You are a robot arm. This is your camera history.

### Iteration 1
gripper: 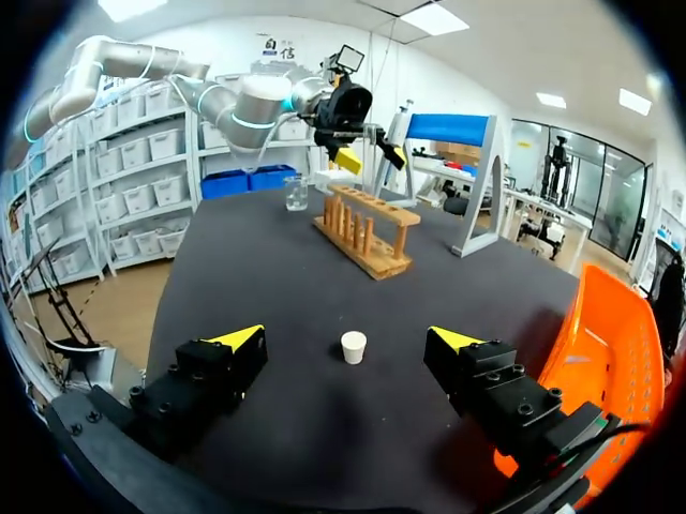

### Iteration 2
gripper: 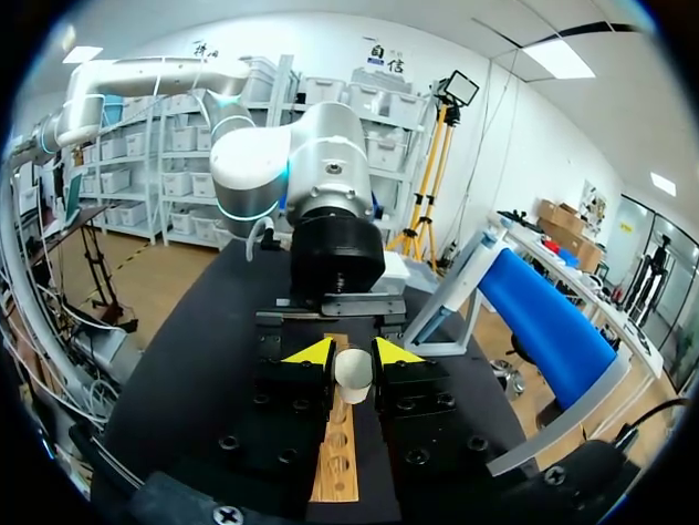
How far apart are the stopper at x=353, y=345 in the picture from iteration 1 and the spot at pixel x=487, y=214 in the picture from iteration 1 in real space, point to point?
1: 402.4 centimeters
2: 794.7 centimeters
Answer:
1
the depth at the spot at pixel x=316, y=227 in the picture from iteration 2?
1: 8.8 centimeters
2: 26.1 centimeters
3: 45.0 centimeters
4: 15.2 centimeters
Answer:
4
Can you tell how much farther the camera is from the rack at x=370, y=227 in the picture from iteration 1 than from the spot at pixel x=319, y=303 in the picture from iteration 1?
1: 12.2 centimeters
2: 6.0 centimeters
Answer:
2
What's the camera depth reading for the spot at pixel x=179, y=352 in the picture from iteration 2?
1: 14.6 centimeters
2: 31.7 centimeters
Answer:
2
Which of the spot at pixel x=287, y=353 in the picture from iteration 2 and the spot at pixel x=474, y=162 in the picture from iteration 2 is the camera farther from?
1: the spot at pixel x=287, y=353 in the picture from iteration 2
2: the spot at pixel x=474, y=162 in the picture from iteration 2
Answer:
2
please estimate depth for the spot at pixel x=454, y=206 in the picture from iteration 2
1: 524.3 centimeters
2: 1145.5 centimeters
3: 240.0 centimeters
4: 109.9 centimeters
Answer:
3
